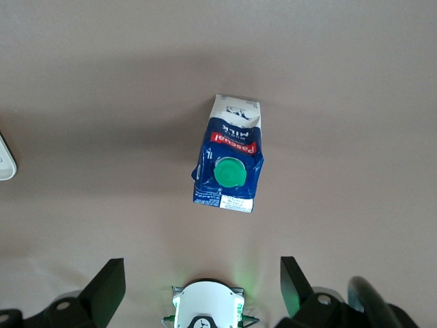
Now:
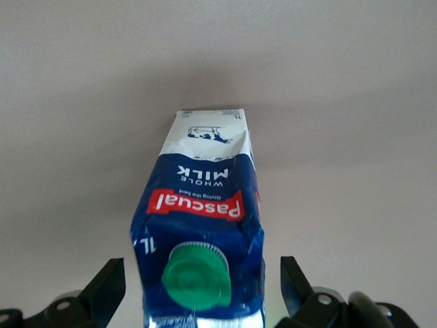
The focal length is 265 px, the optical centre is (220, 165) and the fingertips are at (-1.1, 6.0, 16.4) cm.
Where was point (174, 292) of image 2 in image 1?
[218, 177]
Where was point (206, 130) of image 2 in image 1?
[237, 110]
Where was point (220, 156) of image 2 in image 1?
[244, 125]
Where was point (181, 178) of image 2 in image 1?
[224, 131]
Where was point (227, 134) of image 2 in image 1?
[249, 115]
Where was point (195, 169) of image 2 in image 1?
[231, 129]
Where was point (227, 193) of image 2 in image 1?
[247, 142]
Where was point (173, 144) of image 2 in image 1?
[218, 113]
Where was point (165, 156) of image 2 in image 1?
[214, 118]
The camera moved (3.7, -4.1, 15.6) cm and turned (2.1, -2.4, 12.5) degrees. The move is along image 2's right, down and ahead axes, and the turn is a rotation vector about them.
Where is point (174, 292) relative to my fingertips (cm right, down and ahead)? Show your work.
In image 1: (218, 177)
Lens distortion: small
Corrected for the turn = (218, 177) rotated by (-2.1, 2.4, -12.5) degrees = (233, 186)
Parallax in y = 186 - 292 = -106 px
Pixels from centre = 186 - 165 = 21 px
Depth = (focal length × move down - pixels from centre × move ahead) / parallax = (265 × (-4.1) - 21 × 15.6) / (-106) = (-1086.5 - 327.6) / (-106) = -1414.1 / (-106) = 13.3 cm
Right of the camera = (x - centre x) × depth / focal length = (174 - 220) × 13.3 / 265 = -2.3 cm
Down from the camera = (y - centre y) × depth / focal length = (292 - 165) × 13.3 / 265 = 6.4 cm
From the fingertips = (right, down, depth) - fingertips = (-2.3, 6.4, 13.3) - (-1.1, 6.0, 16.4) = (-1.2, 0.4, -3.1) cm
Would the fingertips close on that exact spot? maybe
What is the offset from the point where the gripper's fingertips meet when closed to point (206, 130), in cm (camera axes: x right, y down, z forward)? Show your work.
In image 1: (237, 110)
Lens distortion: small
Corrected for the turn = (237, 110) rotated by (-2.1, 2.4, -12.5) degrees = (237, 116)
Parallax in x = 237 - 206 = 31 px
Pixels from centre = 237 - 220 = 17 px
Depth = (focal length × move right - pixels from centre × move ahead) / parallax = (265 × 3.7 - 17 × 15.6) / 31 = (980.5 - 265.2) / 31 = 715.3 / 31 = 23.1 cm
Right of the camera = (x - centre x) × depth / focal length = (206 - 220) × 23.1 / 265 = -1.2 cm
Down from the camera = (y - centre y) × depth / focal length = (130 - 165) × 23.1 / 265 = -3.1 cm
From the fingertips = (right, down, depth) - fingertips = (-1.2, -3.1, 23.1) - (-1.1, 6.0, 16.4) = (-0.1, -9.1, 6.7) cm
Would the fingertips close on that exact spot? no
